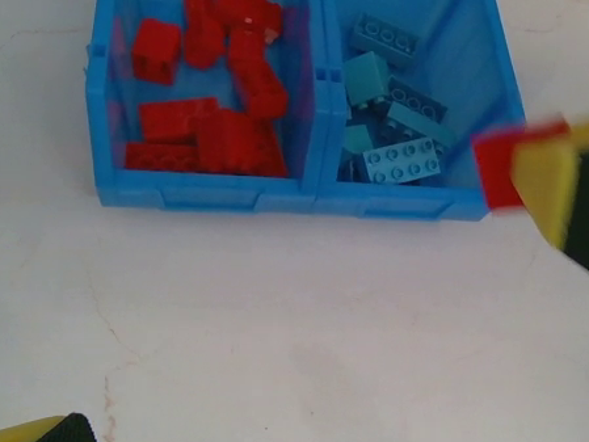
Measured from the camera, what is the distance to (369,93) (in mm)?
452

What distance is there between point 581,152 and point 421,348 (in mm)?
281

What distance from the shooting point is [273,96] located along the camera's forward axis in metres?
0.42

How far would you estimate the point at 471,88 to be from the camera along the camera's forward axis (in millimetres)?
437

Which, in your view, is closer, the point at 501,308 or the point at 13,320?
the point at 13,320

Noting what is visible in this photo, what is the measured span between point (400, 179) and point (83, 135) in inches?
10.10

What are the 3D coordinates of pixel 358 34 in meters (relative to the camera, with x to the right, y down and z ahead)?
(0.062, -0.179, 0.501)

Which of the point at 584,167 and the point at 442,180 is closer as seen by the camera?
the point at 584,167

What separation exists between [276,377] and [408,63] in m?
0.33

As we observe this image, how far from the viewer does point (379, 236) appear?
1.443 feet

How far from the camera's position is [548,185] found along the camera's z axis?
168 mm

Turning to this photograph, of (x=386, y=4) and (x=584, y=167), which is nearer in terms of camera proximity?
(x=584, y=167)

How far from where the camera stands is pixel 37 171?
41.1cm

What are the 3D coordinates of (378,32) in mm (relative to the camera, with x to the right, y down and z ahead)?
(83, -185, 509)

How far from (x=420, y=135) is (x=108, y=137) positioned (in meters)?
0.26

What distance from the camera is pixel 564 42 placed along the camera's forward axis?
58.8 cm

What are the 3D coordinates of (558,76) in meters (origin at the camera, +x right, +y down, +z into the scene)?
(0.296, -0.163, 0.564)

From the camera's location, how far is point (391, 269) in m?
0.43

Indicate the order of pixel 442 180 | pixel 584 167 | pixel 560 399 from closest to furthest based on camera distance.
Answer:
pixel 584 167, pixel 560 399, pixel 442 180

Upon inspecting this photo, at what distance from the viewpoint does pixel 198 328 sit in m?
0.38

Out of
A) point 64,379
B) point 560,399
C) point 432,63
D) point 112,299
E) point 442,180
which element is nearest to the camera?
point 64,379

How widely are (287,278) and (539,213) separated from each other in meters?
0.26

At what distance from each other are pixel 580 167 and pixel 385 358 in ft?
0.89
